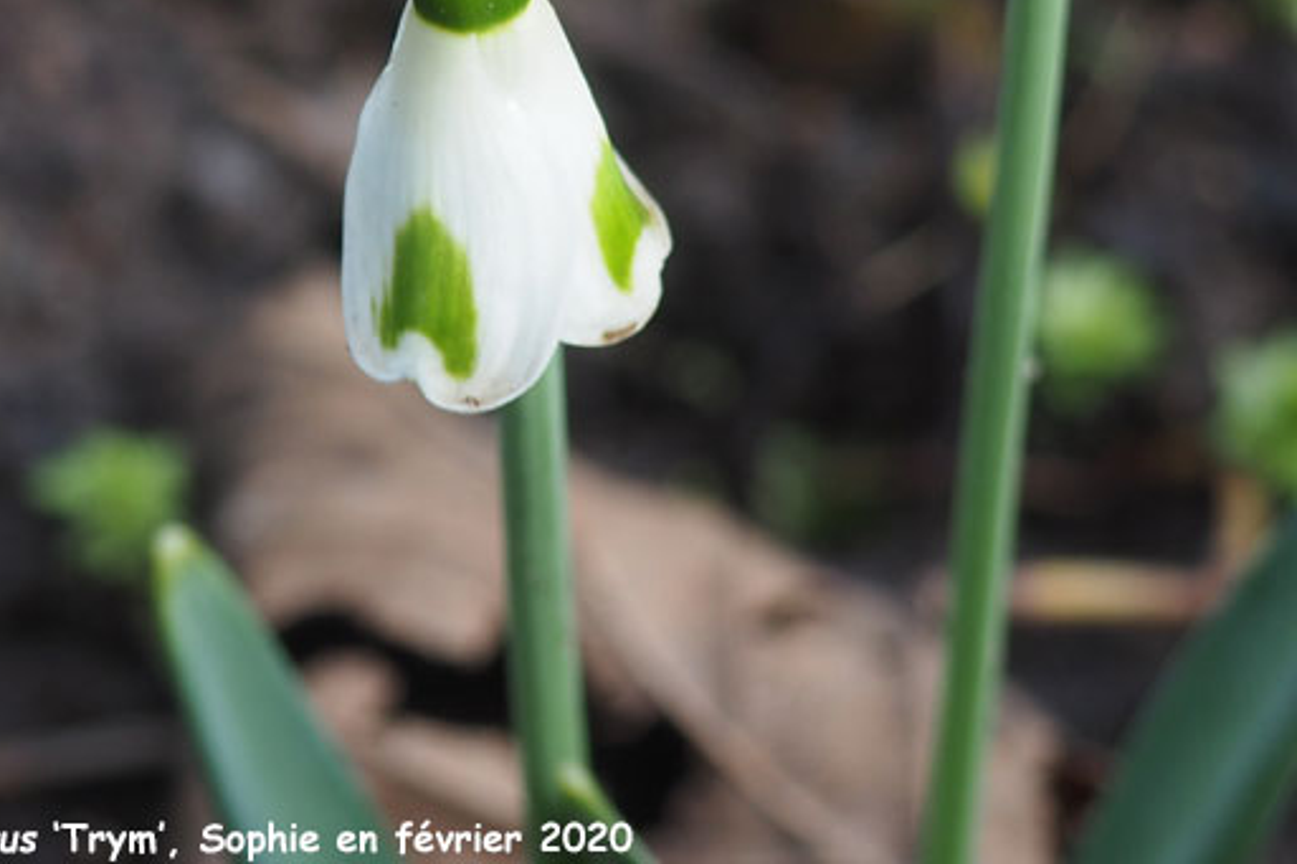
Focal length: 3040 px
(1) Find the distance between the white flower petal @ 449,229 and the camera. Answer in metres.
Solution: About 0.170m from the camera.
(2) From the camera, how far is the green stem @ 540,599, in metres?
Solution: It's roughly 0.203m from the lens.
(3) Less than 0.25m from the camera: is that where the snowdrop flower @ 485,160 is? Reply YES or NO.
Solution: YES
(4) Give me the depth of the spot at pixel 530,241. Answer in metres.
Solution: Depth: 0.170m.
(5) Distance of the spot at pixel 543,254 from the lens, in metres?
Solution: Estimated at 0.171m.
(6) which is deeper the spot at pixel 1278,690 or the spot at pixel 556,287
Solution: The spot at pixel 1278,690 sits farther back.
